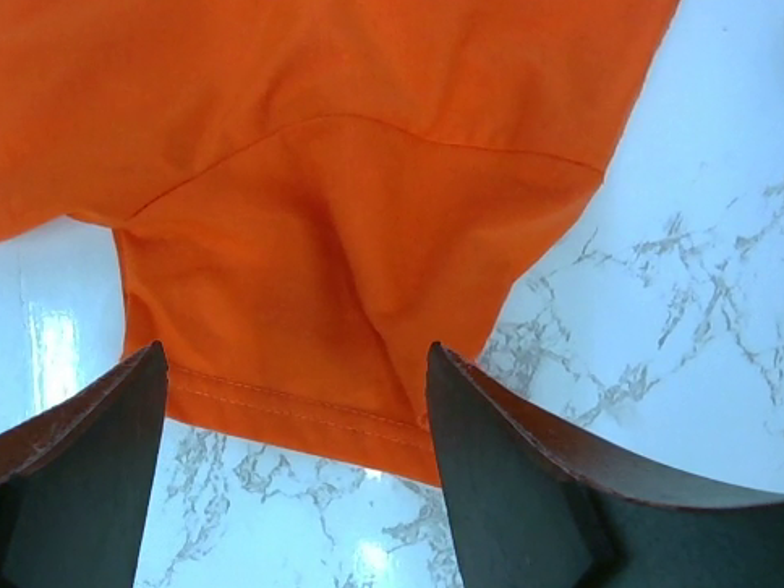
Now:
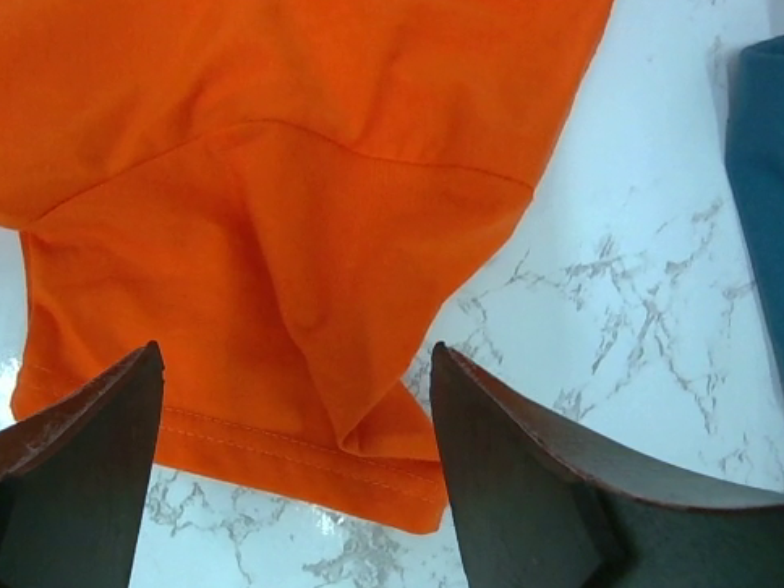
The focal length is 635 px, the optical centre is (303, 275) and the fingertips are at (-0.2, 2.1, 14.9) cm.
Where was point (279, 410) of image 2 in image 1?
[358, 388]
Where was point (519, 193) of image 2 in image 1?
[588, 177]
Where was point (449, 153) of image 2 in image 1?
[519, 138]
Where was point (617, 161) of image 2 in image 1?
[688, 136]
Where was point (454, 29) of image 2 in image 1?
[523, 10]
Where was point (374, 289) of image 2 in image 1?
[448, 273]
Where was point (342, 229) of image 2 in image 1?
[415, 216]
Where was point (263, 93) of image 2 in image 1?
[336, 85]
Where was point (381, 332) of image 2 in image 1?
[455, 314]
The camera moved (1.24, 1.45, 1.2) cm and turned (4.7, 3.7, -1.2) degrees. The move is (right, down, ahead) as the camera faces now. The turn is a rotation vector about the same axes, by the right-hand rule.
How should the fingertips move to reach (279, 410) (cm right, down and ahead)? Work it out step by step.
Same point in image 1: (358, 388)
Lens distortion: small
Corrected for the turn = (358, 388) rotated by (-4.7, -3.7, 1.2) degrees = (315, 443)
Shift in x = 315 - 279 = 36 px
Pixels from centre = 315 - 303 = 12 px
Depth = (focal length * move right - pixels from centre * move ahead) / shift = (635 * 1.24 - 12 * 1.2) / 36 = (787.4 - 14.4) / 36 = 773 / 36 = 21.5 cm
Right of the camera = (x - centre x) * depth / focal length = (279 - 303) * 21.5 / 635 = -0.8 cm
Down from the camera = (y - centre y) * depth / focal length = (410 - 275) * 21.5 / 635 = 4.6 cm
Offset = (right, down, depth) - fingertips = (-0.8, 4.6, 21.5) - (-0.2, 2.1, 14.9) = (-0.6, 2.5, 6.6) cm
If I closed now, would that point be between the fingertips? no
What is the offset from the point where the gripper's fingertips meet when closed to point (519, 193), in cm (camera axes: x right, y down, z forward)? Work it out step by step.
Same point in image 1: (588, 177)
Lens distortion: small
Corrected for the turn = (588, 177) rotated by (-4.7, -3.7, 1.2) degrees = (539, 237)
Shift in y = 237 - 193 = 44 px
Pixels from centre = 237 - 275 = -38 px
Depth = (focal length * move down - pixels from centre * move ahead) / shift = (635 * 1.45 - (-38) * 1.2) / 44 = (920.75 - (-45.6)) / 44 = 966.35 / 44 = 22.0 cm
Right of the camera = (x - centre x) * depth / focal length = (519 - 303) * 22.0 / 635 = 7.5 cm
Down from the camera = (y - centre y) * depth / focal length = (193 - 275) * 22.0 / 635 = -2.8 cm
Offset = (right, down, depth) - fingertips = (7.5, -2.8, 22.0) - (-0.2, 2.1, 14.9) = (7.7, -4.9, 7.1) cm
If I closed now, would that point be between the fingertips? no
